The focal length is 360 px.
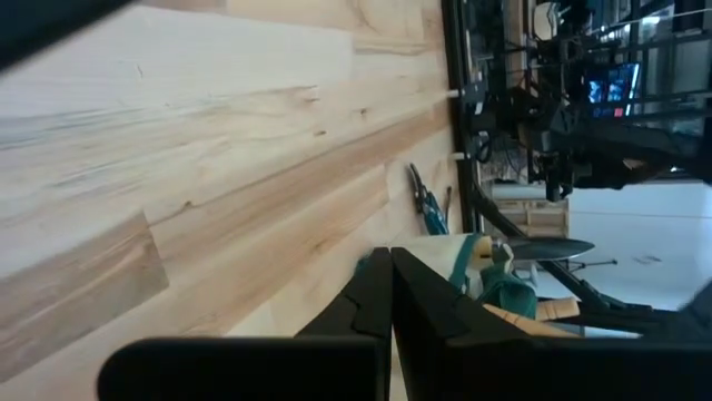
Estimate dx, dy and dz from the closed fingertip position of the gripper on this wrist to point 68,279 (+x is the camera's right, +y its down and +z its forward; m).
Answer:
(-0.130, 0.012, 0.038)

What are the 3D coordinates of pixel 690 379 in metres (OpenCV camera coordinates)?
(0.033, 0.017, 0.035)

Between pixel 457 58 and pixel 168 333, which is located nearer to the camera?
pixel 168 333

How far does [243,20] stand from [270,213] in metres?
0.128

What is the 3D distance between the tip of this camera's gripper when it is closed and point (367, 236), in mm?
272

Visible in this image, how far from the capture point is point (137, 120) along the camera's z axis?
6.79 inches

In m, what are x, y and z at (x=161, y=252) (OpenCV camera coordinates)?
(-0.100, 0.025, 0.183)

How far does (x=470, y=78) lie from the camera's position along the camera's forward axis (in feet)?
2.269

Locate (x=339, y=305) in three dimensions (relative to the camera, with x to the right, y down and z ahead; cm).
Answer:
(-0.4, 2.0, 7.0)

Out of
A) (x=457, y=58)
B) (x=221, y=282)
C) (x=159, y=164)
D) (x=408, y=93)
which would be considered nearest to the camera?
(x=159, y=164)

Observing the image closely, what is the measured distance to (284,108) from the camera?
267mm

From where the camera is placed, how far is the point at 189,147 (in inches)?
7.76

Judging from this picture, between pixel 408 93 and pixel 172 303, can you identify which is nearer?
pixel 172 303

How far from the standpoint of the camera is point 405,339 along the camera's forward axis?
83 millimetres

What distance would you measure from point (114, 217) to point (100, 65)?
0.068m

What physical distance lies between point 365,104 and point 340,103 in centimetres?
5.0

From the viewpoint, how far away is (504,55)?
1.778 metres

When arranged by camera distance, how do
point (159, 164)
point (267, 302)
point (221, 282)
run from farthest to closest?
1. point (267, 302)
2. point (221, 282)
3. point (159, 164)

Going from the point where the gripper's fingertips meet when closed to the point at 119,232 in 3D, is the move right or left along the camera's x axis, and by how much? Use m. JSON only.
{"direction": "left", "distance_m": 0.120}

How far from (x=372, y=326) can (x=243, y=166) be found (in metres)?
0.191

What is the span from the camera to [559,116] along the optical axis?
22.89 inches

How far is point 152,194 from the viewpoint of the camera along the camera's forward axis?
0.179m

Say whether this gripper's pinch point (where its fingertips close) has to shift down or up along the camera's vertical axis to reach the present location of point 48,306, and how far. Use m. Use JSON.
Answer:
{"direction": "down", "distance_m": 0.022}

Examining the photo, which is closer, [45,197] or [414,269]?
[414,269]

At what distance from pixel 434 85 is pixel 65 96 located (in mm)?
521

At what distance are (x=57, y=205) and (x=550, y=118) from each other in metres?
0.627

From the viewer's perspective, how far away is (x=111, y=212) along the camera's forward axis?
0.162 m
